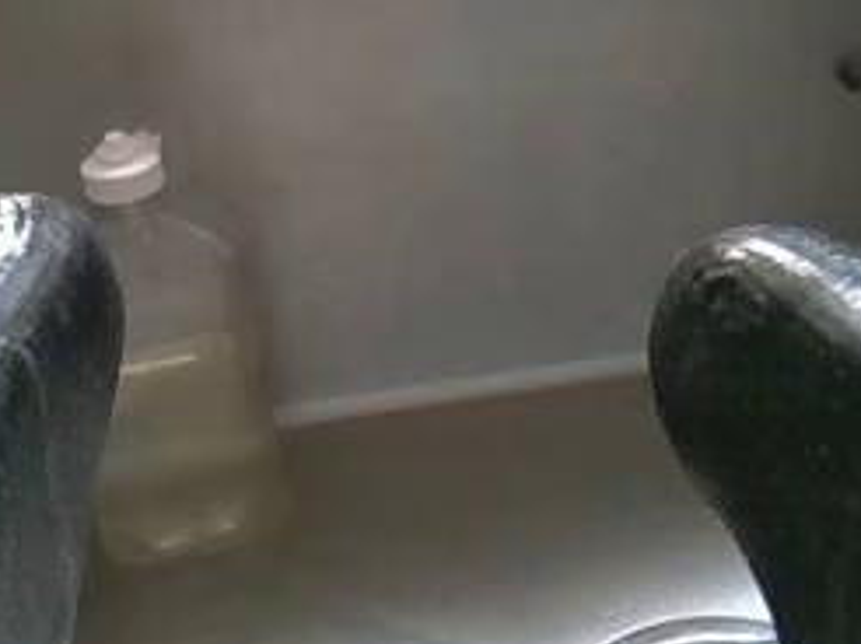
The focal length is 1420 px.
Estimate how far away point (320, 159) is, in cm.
57.2
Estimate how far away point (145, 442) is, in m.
0.536
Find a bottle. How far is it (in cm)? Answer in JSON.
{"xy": [173, 372], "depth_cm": 53.2}
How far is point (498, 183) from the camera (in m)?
0.578
